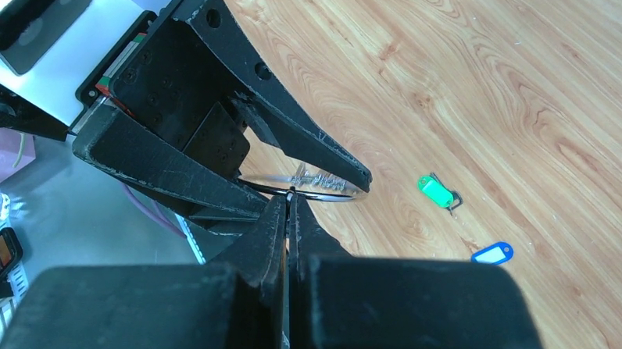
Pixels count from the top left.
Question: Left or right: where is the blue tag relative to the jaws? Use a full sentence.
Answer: Relative to the end effector, the blue tag falls on the right.

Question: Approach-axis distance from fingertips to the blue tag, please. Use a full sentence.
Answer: The blue tag lies ahead of the gripper tips, along the gripper axis, by 8.9cm.

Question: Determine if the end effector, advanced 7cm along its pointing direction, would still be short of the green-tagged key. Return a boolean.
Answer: True

